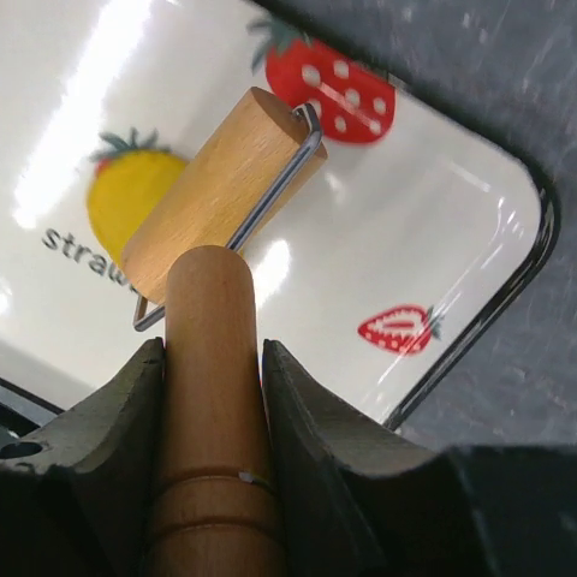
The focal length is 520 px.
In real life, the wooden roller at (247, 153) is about 0.093 metres long.
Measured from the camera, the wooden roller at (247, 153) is 0.178 metres away.
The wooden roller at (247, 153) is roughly 0.028 metres across.
